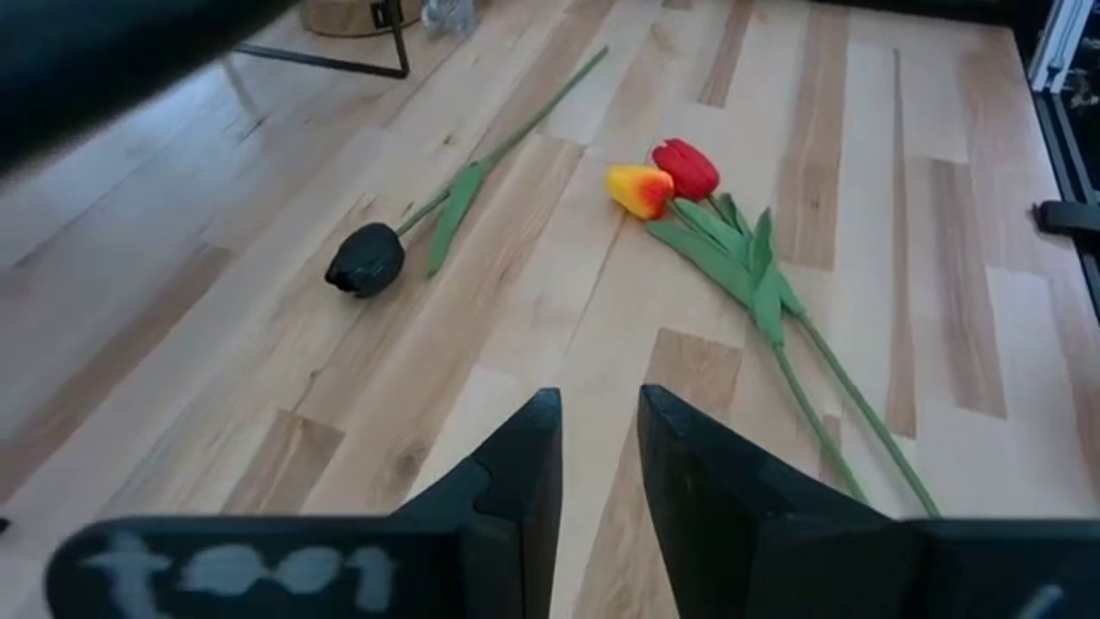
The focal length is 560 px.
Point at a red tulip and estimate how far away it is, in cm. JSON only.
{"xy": [690, 169], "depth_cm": 35.0}
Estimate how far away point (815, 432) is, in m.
0.273
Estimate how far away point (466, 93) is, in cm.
45.5
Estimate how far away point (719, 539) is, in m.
0.066
